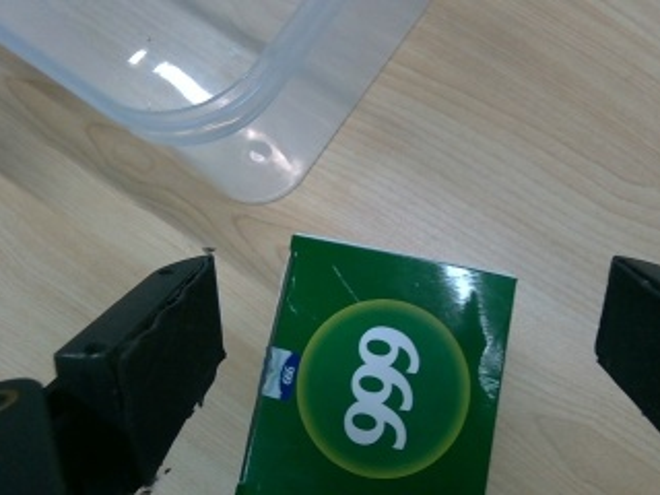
Give me the depth of the spot at [531, 126]. In mm, please. A rough figure will do.
Answer: 227 mm
Give me the depth of the green box at pixel [380, 380]. In mm, please. A rough figure will do.
Answer: 138 mm
Give me the depth of the spot at [287, 366]. In mm, please. A rough figure will do.
Answer: 142 mm
Give me the depth of the spot at [621, 452]. In mm, please. A rough figure will do.
Answer: 195 mm
Give me the depth of the spot at [3, 112]. In mm, please. A rough figure will do.
Answer: 258 mm
Give me the depth of the spot at [15, 298]. In mm, please. A rough figure will do.
Answer: 238 mm
